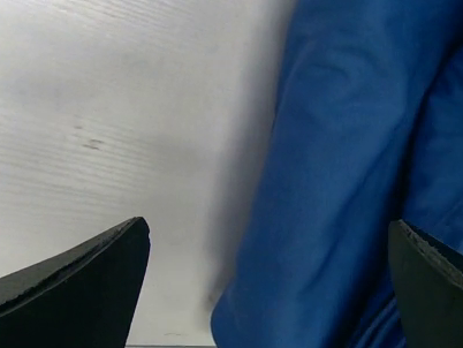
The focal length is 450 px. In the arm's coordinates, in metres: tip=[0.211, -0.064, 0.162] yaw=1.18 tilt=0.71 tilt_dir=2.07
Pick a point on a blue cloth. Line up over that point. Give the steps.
Blue cloth: at (433, 15)
Where the gripper would land: (164, 128)
Gap right in the picture ≈ 0.123 m
Gap up in the picture ≈ 0.065 m
Picture right, in the arm's axes = (cos(yaw), sin(yaw)) = (cos(1.18), sin(1.18)) = (0.381, 0.925)
Picture up, in the arm's axes = (-sin(yaw), cos(yaw)) = (-0.925, 0.381)
Move = gap right × picture right + gap up × picture up = 0.123 × (0.381, 0.925) + 0.065 × (-0.925, 0.381) = (-0.013, 0.139) m
Target = tip + move = (0.211, -0.064) + (-0.013, 0.139) = (0.198, 0.075) m
Distance to move = √((-0.013)² + 0.139²) = 0.140 m
Lined up already (within 0.02 m)? 0.140 ≥ 0.02, so no
